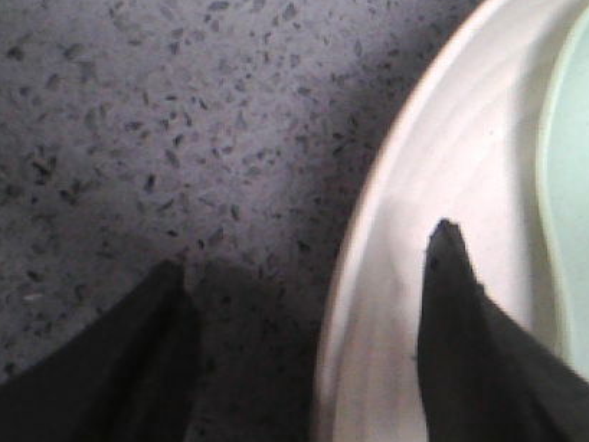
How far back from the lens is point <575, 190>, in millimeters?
154 mm.

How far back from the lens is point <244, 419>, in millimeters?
138 mm.

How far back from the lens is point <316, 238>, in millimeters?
147 mm.

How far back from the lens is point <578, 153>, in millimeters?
154 mm.

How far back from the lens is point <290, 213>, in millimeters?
145 mm.

